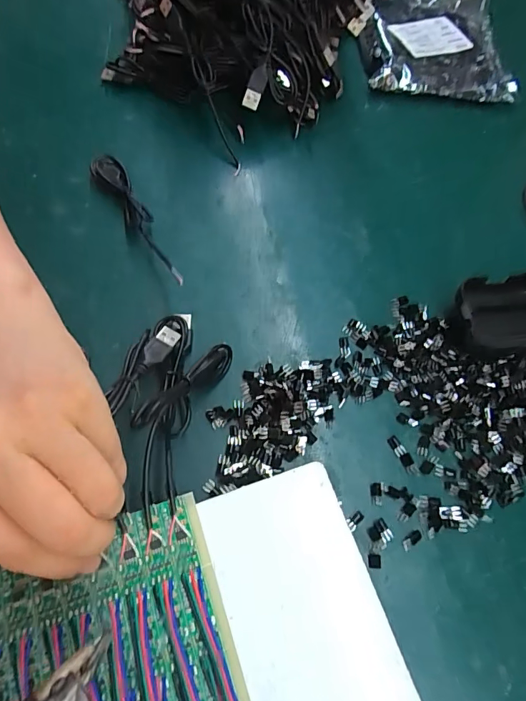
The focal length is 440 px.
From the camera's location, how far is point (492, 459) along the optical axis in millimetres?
271

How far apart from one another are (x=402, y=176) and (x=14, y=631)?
0.384m

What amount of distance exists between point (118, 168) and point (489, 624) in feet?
1.218

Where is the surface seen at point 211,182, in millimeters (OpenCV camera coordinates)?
(-42, -135, 347)

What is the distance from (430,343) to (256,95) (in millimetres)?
232

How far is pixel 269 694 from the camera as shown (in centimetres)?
19.2

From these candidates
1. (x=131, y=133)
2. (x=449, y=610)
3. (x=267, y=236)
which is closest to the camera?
(x=449, y=610)

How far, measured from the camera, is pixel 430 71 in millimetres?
401

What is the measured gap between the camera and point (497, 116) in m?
0.401

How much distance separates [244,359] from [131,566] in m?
0.133

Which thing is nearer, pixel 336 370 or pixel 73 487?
pixel 73 487

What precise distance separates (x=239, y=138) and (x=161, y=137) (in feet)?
0.214

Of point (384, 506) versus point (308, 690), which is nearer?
point (308, 690)

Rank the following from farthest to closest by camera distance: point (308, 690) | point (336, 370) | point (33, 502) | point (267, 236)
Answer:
point (267, 236), point (336, 370), point (308, 690), point (33, 502)

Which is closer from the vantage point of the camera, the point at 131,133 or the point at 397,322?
the point at 397,322

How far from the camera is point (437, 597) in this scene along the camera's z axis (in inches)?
9.39

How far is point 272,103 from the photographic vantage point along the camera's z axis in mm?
357

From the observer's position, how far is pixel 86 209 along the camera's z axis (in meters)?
0.318

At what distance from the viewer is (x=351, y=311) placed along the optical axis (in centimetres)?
30.7

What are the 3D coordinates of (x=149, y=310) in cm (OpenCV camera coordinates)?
(-7.7, -2.8, 29.8)

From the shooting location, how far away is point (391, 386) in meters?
0.286

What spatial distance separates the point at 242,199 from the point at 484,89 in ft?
0.852

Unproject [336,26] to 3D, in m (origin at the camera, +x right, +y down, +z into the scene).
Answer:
(0.062, -0.277, 0.368)
